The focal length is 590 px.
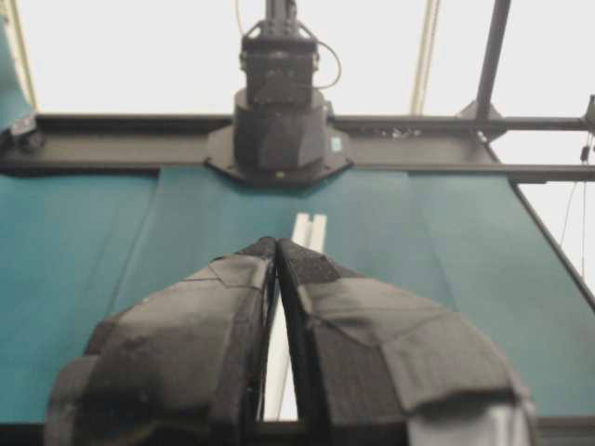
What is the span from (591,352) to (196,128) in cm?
60.1

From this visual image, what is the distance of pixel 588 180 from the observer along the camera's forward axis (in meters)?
0.726

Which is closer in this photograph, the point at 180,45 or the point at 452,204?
the point at 452,204

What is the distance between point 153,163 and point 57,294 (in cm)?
26.8

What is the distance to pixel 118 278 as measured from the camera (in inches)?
21.50

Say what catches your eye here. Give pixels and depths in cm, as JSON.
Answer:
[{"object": "rail", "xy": [307, 231], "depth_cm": 61.1}]

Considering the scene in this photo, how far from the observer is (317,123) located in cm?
69.2

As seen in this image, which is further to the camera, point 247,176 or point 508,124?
point 508,124

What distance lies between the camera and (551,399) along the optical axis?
41.9 cm

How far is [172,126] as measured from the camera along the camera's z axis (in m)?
0.871

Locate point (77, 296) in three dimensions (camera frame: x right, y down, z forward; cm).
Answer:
(-18.5, 6.9, 52.1)

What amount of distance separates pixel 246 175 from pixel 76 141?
0.281m

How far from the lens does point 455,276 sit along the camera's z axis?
0.549 m

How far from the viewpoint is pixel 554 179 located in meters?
0.732

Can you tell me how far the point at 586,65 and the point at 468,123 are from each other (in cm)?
43.7

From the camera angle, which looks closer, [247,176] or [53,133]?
[247,176]

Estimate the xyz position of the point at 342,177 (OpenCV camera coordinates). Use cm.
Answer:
(6.8, -5.1, 72.6)

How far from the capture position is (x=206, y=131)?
0.861m
